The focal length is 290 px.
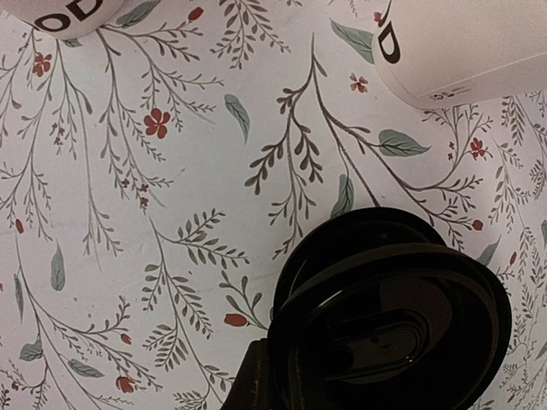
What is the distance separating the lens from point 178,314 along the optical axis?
131 mm

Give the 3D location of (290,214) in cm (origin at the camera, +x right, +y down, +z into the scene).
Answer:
(0.7, 0.5, 13.6)

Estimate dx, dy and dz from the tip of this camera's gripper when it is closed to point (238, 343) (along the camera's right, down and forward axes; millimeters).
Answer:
(-20, 19, 41)

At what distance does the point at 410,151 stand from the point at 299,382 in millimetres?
125

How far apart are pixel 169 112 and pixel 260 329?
4.49 inches

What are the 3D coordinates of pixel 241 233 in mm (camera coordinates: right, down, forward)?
(-15, 14, 133)

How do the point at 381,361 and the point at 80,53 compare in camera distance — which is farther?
the point at 80,53

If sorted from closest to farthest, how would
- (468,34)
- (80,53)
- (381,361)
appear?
(468,34)
(381,361)
(80,53)

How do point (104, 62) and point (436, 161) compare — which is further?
point (436, 161)

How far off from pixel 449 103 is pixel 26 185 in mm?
223

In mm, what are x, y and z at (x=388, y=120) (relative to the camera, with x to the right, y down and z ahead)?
(59, -43, 140)

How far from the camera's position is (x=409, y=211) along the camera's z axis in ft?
0.469

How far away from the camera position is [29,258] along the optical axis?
119mm

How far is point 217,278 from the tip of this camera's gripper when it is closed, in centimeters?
5.1

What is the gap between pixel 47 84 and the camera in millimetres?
118

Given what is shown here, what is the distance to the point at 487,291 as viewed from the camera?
7.4cm

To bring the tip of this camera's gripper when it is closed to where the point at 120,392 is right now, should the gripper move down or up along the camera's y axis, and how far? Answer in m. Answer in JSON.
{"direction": "down", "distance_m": 0.057}

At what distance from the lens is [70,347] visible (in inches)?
4.86

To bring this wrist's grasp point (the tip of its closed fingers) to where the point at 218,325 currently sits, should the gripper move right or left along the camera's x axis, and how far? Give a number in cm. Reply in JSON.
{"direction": "left", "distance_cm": 2.9}

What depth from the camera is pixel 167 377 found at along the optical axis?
131mm

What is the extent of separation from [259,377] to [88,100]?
0.475 feet

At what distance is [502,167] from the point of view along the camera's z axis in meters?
0.152

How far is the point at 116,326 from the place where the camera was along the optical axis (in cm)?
12.7

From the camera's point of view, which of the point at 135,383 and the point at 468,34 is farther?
the point at 135,383

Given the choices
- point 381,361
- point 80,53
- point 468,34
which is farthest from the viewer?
point 80,53

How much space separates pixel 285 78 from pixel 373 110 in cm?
4.8

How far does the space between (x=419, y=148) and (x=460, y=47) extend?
71mm
